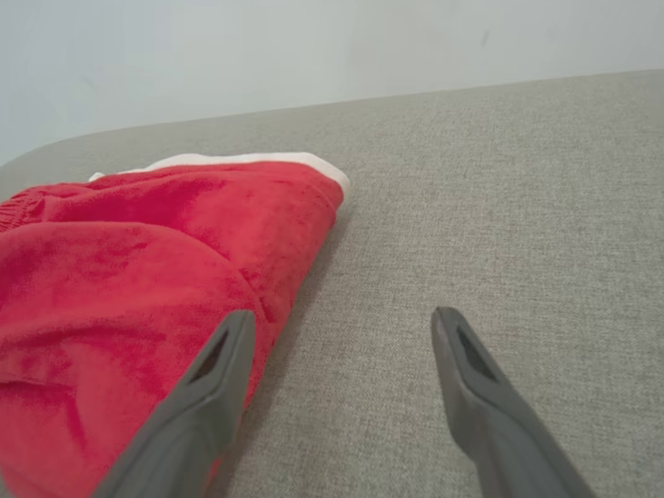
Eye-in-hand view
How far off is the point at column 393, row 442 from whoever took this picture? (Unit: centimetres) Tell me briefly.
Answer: In this image, the depth of the point at column 393, row 442 is roughly 13.3 cm.
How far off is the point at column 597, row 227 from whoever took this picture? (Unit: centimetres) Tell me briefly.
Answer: In this image, the depth of the point at column 597, row 227 is roughly 18.2 cm.
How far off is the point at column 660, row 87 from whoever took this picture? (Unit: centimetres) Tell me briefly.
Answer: In this image, the depth of the point at column 660, row 87 is roughly 27.8 cm.
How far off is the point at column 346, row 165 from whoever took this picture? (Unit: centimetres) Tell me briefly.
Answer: In this image, the depth of the point at column 346, row 165 is roughly 28.4 cm.
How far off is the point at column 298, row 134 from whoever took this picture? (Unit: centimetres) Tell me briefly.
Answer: In this image, the depth of the point at column 298, row 134 is roughly 35.5 cm.
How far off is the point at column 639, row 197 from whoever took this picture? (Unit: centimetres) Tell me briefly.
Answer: In this image, the depth of the point at column 639, row 197 is roughly 19.0 cm.
